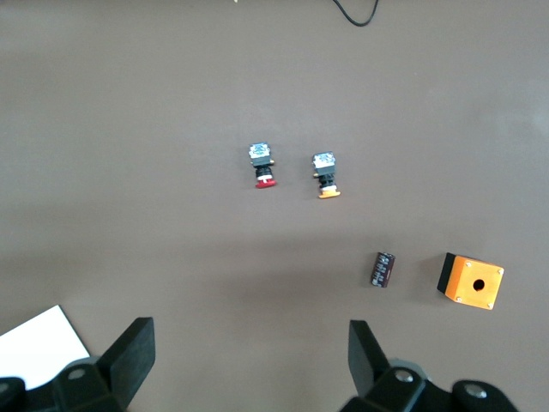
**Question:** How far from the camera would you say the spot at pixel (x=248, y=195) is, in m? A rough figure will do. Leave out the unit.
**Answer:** 0.62

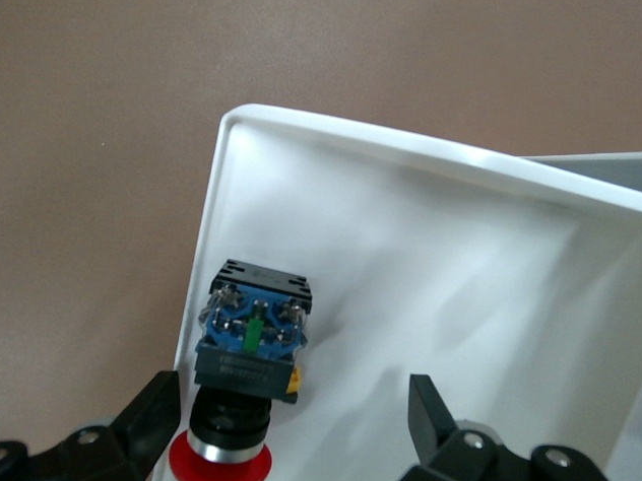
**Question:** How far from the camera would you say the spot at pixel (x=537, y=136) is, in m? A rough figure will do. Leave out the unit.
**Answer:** 0.30

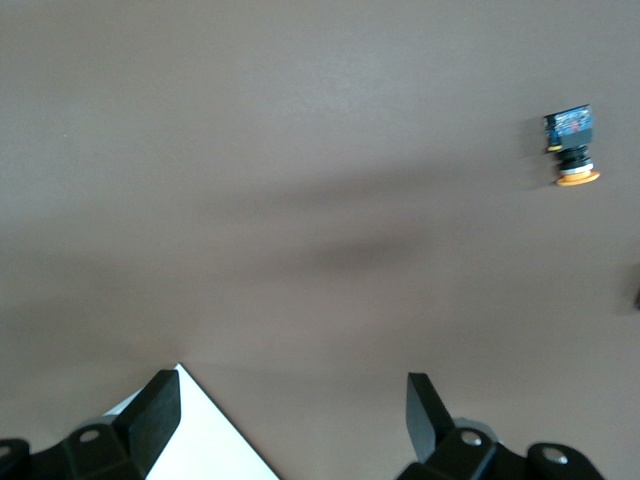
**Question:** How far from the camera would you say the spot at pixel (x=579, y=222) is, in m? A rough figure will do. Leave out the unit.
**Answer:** 0.45

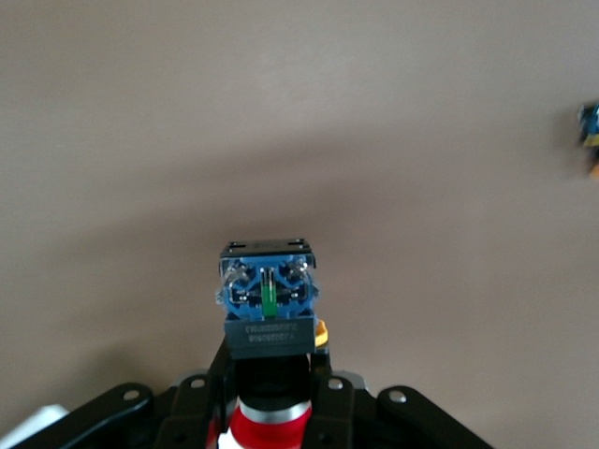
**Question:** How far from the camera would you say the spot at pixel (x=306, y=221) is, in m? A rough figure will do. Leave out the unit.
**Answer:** 0.42

